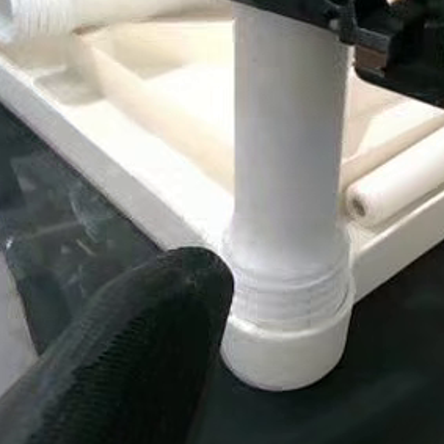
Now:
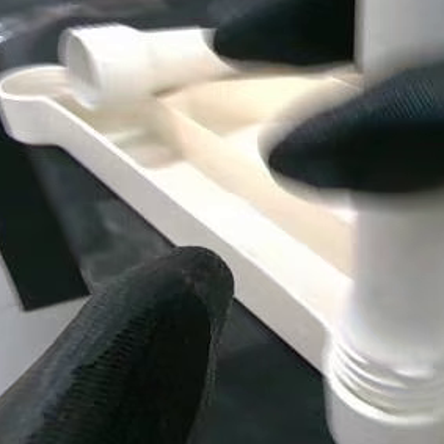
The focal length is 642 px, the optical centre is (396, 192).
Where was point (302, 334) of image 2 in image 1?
hidden
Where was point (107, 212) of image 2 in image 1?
[24, 150]
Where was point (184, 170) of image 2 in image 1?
[103, 109]
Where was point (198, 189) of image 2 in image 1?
[120, 129]
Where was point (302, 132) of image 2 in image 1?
moved
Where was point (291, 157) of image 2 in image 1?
moved
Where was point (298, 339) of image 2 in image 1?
hidden
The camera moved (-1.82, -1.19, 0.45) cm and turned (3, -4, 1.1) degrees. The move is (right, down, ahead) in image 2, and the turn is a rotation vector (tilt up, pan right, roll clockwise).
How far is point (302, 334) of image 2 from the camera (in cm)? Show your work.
Match in image 1: hidden, so can't triangulate
Estimated depth ≈ 27.2 cm
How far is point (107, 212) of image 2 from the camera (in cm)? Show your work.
Match in image 1: (24, 150)
Lens distortion: too large to triangulate
Estimated depth ≈ 36.2 cm
